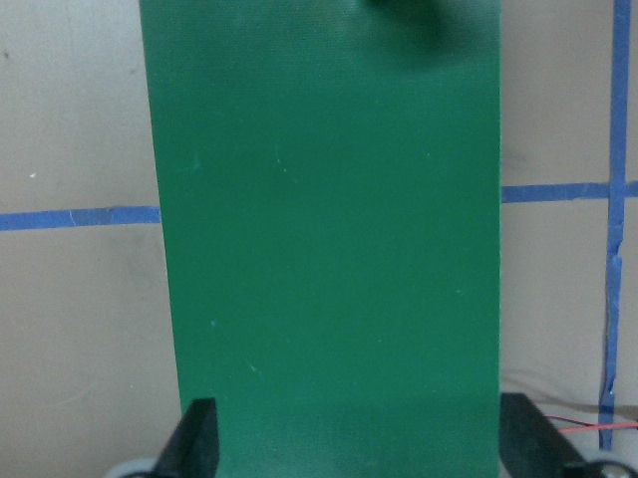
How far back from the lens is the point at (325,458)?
Approx. 22.0 cm
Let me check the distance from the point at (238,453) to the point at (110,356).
Approx. 11.7 cm
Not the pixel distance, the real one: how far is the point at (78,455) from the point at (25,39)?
Approx. 25.4 cm
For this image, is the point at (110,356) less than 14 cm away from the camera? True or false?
False
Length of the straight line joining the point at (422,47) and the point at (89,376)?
Approx. 26.6 cm
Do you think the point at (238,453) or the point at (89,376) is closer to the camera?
The point at (238,453)
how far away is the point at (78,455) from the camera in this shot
Approx. 29.5 cm
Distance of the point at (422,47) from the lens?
Approx. 19.3 cm
